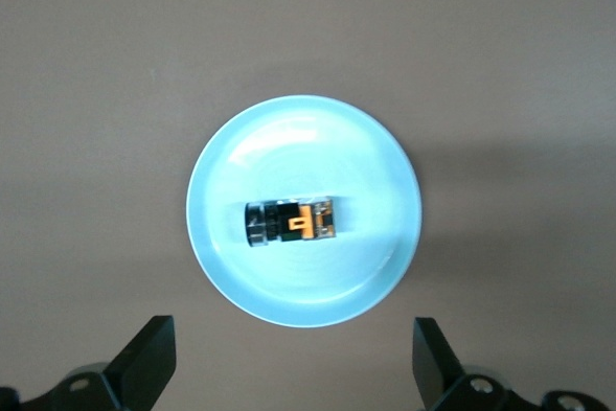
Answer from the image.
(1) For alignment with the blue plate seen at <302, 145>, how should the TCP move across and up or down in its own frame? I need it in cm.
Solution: 0.3 cm left and 8.0 cm up.
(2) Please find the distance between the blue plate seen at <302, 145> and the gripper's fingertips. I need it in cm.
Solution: Approx. 18.7 cm.
